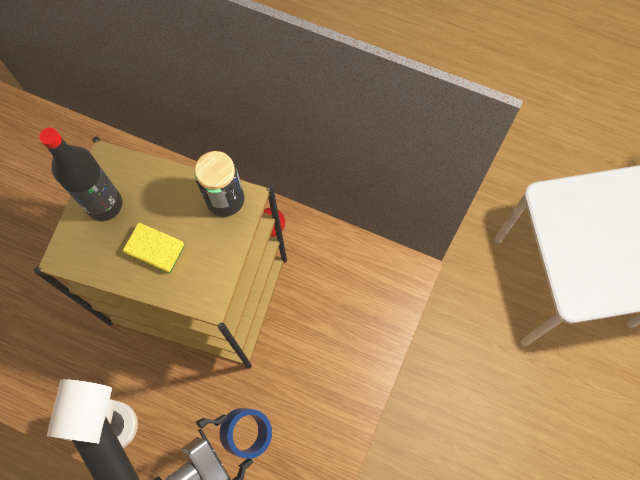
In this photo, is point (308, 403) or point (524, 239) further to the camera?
point (524, 239)

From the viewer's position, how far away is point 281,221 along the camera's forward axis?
189.8 centimetres

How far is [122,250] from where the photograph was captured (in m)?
1.416

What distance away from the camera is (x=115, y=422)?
1688mm

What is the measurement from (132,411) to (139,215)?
23.43 inches

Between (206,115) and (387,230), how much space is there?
72.4 centimetres

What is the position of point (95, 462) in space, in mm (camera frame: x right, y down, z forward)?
(-401, 397, 1277)

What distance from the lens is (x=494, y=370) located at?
2.449 metres

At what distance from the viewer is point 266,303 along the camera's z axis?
1.871 metres

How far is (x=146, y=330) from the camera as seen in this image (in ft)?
6.075

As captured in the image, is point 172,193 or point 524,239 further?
point 524,239

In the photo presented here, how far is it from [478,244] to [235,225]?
1383 millimetres

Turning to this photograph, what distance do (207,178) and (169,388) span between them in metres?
0.738

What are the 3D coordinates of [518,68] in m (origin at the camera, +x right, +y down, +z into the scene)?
(0.785, -0.678, 2.827)

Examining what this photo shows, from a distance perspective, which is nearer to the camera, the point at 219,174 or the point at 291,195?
the point at 219,174

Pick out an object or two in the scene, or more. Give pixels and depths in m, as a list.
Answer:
- bottle [82,177]: 1.257 m
- sponge [154,247]: 1.390 m

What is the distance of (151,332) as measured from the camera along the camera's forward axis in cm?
185.0

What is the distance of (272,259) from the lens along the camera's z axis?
1.742m
